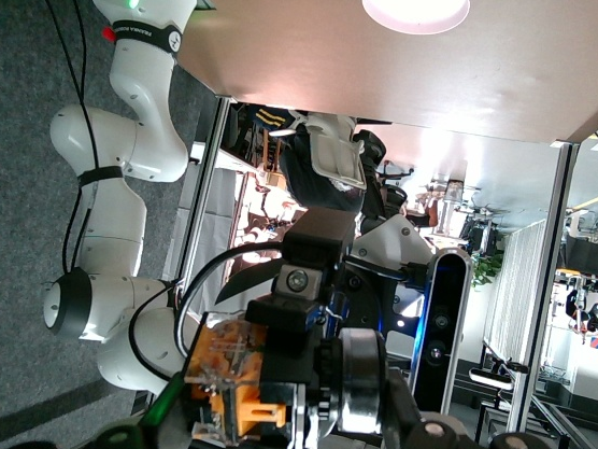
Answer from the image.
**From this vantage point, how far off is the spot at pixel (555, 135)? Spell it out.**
forty-eight inches

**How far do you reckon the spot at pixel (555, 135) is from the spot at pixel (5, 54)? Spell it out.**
fifty-five inches

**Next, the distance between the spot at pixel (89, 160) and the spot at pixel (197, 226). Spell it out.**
thirty-two inches

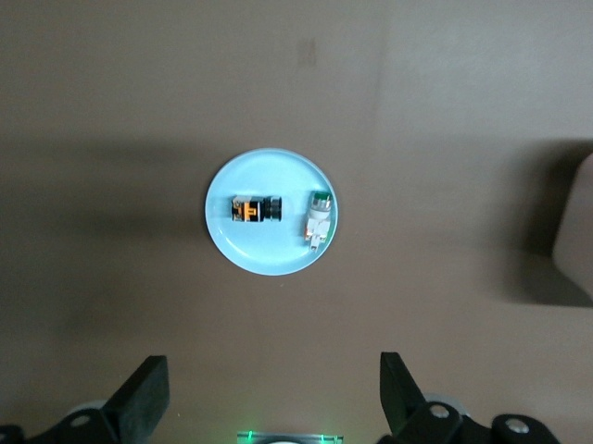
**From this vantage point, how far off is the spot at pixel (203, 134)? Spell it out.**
nineteen inches

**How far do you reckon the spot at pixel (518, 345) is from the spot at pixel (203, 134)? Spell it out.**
twenty-four inches

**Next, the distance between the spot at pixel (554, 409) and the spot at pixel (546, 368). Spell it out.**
four inches

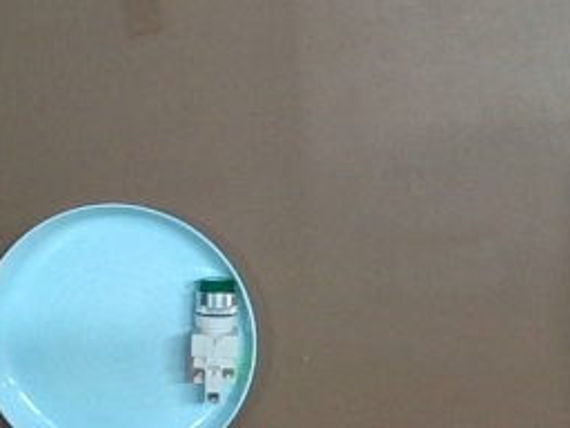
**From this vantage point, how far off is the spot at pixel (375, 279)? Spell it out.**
twenty-three inches

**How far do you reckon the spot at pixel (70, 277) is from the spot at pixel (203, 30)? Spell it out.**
seven inches

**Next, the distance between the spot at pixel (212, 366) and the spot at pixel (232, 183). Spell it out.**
five inches

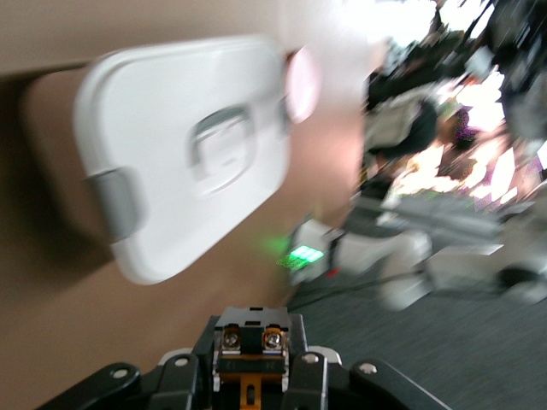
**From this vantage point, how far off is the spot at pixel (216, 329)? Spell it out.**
six inches

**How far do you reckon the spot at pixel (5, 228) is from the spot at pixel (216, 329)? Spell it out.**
fourteen inches

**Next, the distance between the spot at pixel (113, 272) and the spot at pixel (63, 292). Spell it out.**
three inches

